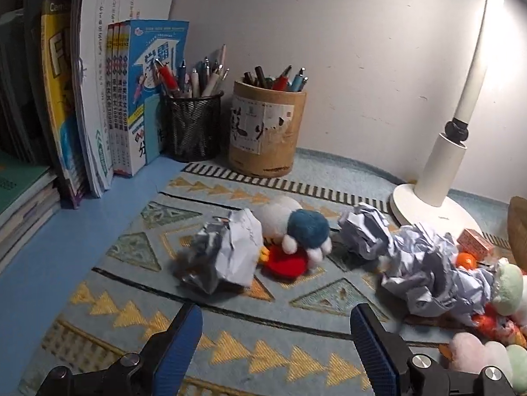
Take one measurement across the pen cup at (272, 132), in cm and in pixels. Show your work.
Physical size ≈ 8.9 cm
Edge pixels: (230, 126), (298, 137)
Size in the image = √((298 - 230)² + (137 - 126)²) = 69 px
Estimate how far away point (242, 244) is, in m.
0.192
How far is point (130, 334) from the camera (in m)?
0.166
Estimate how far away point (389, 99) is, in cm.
33.4
